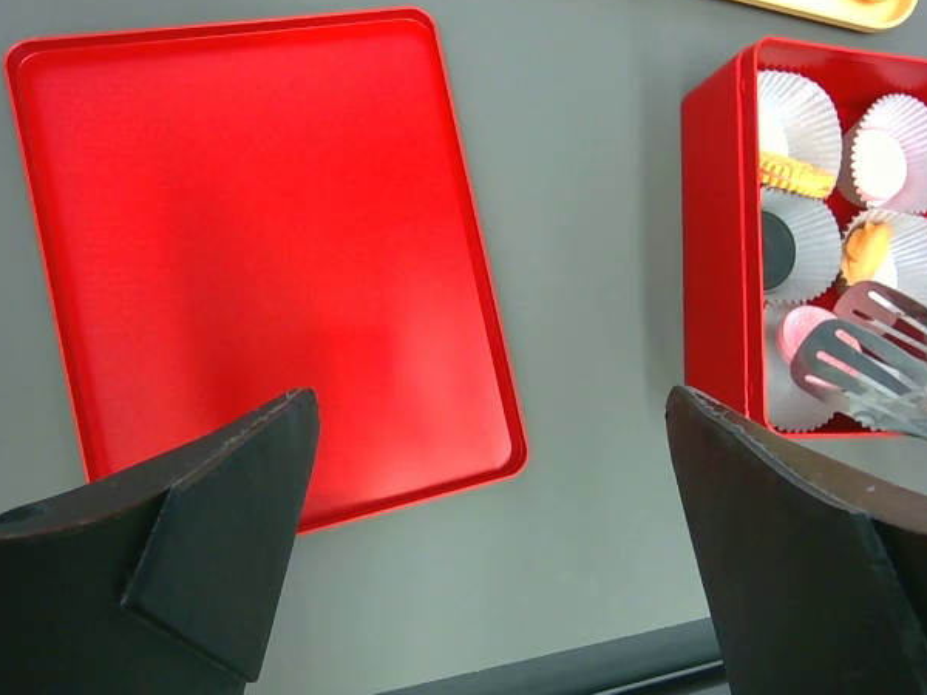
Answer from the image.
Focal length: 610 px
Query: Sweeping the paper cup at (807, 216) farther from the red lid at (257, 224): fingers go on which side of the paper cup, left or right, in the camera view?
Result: Left.
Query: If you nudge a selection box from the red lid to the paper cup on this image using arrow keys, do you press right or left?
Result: Right.
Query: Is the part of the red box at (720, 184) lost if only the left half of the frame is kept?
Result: Yes.
